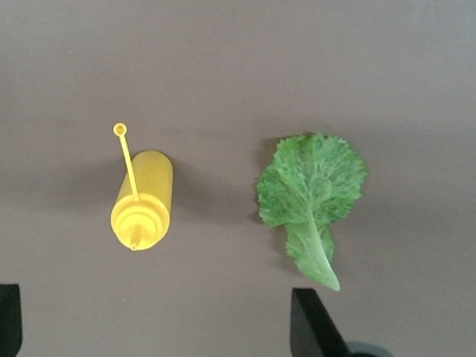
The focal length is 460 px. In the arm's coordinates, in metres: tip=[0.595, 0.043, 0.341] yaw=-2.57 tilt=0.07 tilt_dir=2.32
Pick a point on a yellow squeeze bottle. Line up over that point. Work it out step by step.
Yellow squeeze bottle: pixel (141, 216)
Going straight down, the gripper lands at: (173, 128)
Gap right in the picture ≈ -0.024 m
Gap up in the picture ≈ -0.044 m
Picture right, in the arm's axes = (cos(yaw), sin(yaw)) = (cos(-2.57), sin(-2.57)) = (-0.841, -0.541)
Picture up, in the arm's axes = (-sin(yaw), cos(yaw)) = (0.541, -0.841)
Move = gap right · picture right + gap up · picture up = -0.024 · (-0.841, -0.541) + (-0.044) · (0.541, -0.841) = (-0.004, 0.050) m
New position = tip + move = (0.595, 0.043) + (-0.004, 0.050) = (0.591, 0.093) m
Distance to move = √((-0.004)² + 0.050²) = 0.050 m
Lined up already (within 0.02 m)? 0.050 ≥ 0.02, so no
